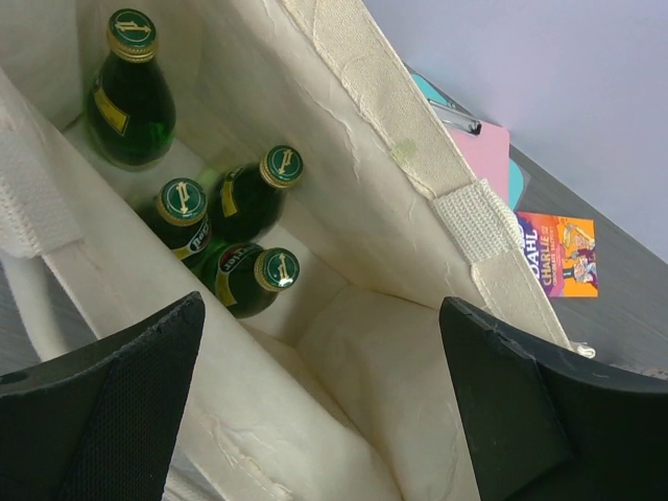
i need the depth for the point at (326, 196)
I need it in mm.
Somewhere near 325 mm.
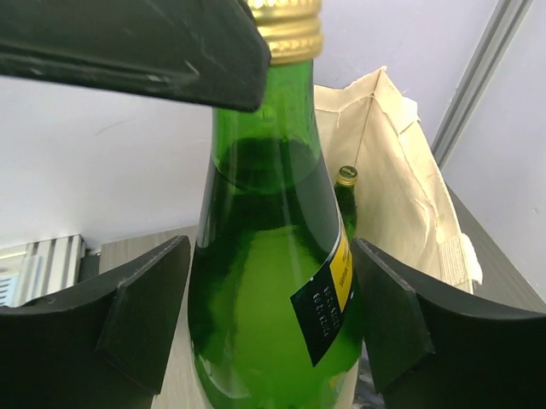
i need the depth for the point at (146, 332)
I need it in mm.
Somewhere near 100 mm.
